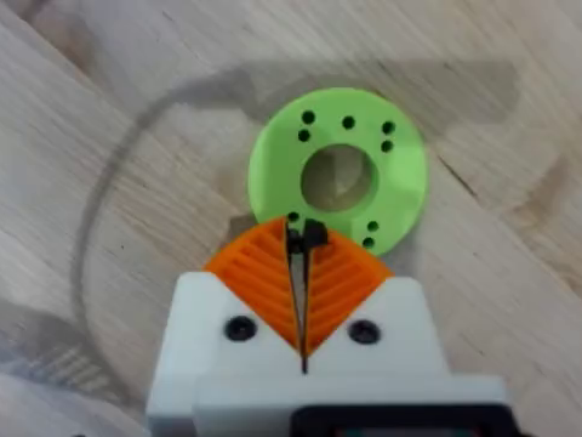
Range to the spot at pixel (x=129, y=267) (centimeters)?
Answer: 23.9 centimeters
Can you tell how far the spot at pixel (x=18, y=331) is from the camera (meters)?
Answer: 0.245 meters
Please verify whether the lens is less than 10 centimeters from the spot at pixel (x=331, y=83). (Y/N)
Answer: N
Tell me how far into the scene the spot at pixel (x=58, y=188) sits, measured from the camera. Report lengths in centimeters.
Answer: 22.7 centimeters
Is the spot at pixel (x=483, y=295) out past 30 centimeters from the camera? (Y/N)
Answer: N
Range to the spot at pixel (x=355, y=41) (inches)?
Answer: 8.5 inches
